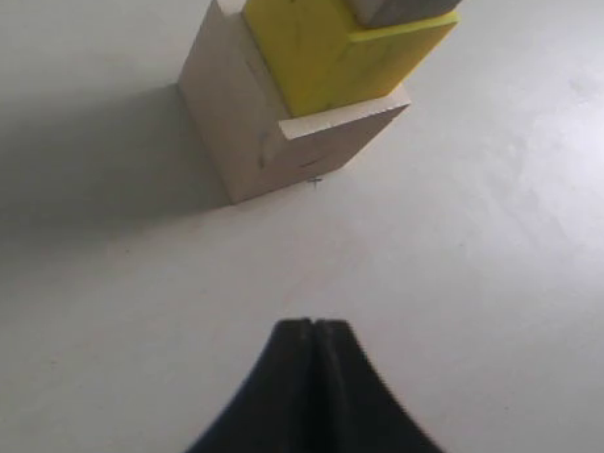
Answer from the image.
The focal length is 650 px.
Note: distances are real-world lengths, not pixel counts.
How far from the spot at (575, 80) is the spot at (19, 146)? 41.4 centimeters
distance camera the spot at (213, 374) 32.3 centimeters
How far away from the viewer does the spot at (249, 228) sit? 35.7 centimeters
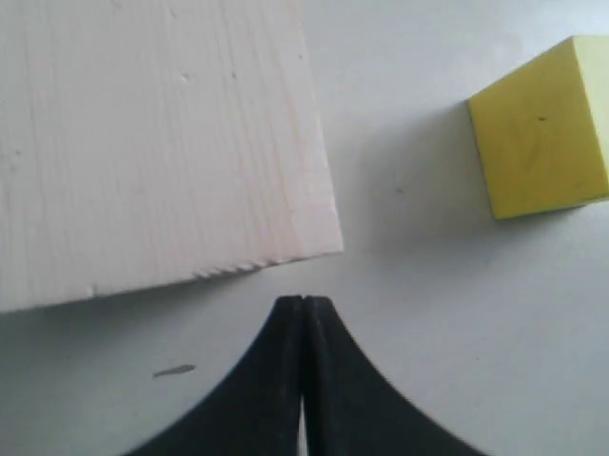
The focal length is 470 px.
How far from the spot at (226, 87) is the spot at (89, 258)? 4.6 centimeters
distance camera the spot at (579, 307) 22.4 centimeters
How far away from the viewer does the spot at (89, 258) sit? 9.0 centimeters
